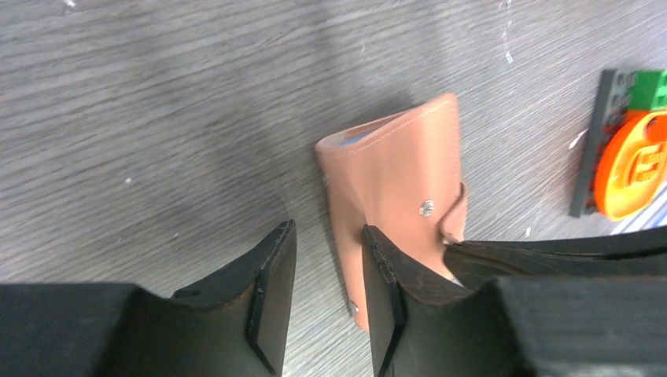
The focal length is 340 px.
Query: How far into the scene is the point at (639, 237), counting from the camera?
(1) 6.2 centimeters
(2) 10.9 centimeters
(3) 19.2 centimeters
(4) 3.6 centimeters
Result: (2)
Query: Say whether the point at (490, 48) sits closer to the lens than the point at (129, 195) does.
(1) Yes
(2) No
Result: (2)
Query: Of the two, the point at (381, 341) and the point at (215, 53), which is closest to the camera?
(1) the point at (215, 53)
(2) the point at (381, 341)
Result: (2)
Query: From this vantage point, how far off is the point at (224, 137)?
(1) 3.2 centimeters
(2) 12.7 centimeters
(3) 1.6 centimeters
(4) 6.4 centimeters
Result: (2)
Query: Need depth of the point at (103, 17) from the camera.
(1) 4.6 centimeters
(2) 9.9 centimeters
(3) 2.1 centimeters
Result: (2)
